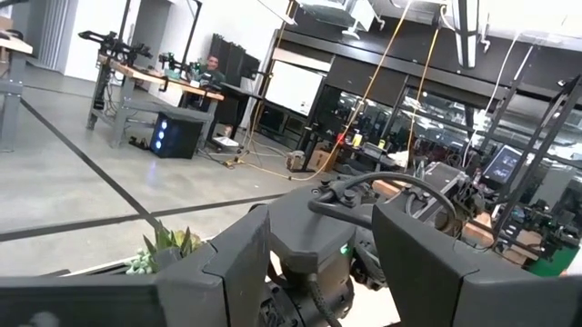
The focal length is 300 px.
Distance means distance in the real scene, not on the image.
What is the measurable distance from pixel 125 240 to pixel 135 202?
51.3 cm

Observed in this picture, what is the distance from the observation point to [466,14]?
111.45 inches

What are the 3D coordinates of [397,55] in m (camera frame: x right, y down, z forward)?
(1.591, -1.695, 4.494)

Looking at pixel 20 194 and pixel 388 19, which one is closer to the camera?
pixel 20 194

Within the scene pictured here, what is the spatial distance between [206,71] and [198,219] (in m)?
2.137

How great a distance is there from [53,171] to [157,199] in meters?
0.780

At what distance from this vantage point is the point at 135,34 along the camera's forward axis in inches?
174.20

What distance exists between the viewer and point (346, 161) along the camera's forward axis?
4.984m

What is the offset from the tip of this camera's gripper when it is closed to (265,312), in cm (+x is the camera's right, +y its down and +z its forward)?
(-3.3, 9.6, 12.2)

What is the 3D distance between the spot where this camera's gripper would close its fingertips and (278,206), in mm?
112

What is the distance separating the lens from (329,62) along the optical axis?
16.164 feet

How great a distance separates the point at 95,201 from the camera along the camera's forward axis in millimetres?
2053

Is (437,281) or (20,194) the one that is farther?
(20,194)

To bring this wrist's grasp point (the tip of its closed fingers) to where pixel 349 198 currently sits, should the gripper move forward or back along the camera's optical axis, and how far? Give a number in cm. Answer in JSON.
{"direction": "forward", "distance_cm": 11.5}

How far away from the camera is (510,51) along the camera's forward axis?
3.913m

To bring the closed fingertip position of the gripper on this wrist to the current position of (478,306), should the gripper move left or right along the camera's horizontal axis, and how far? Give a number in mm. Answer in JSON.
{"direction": "right", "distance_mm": 24}

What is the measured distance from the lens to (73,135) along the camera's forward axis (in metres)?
2.976

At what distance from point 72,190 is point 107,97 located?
1636mm

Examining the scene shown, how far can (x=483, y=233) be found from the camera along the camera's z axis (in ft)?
5.516

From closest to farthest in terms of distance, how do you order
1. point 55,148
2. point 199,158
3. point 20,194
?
point 20,194, point 55,148, point 199,158

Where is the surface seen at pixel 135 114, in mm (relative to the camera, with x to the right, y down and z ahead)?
(-1778, -579, 3292)

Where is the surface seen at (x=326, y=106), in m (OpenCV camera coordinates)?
(0.547, -0.992, 4.906)

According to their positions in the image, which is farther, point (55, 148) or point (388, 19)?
point (388, 19)

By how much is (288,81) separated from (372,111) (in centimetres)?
148.9

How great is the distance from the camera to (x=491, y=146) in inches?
152.10

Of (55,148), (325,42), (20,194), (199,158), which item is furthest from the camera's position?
(325,42)

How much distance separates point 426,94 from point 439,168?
4437 millimetres
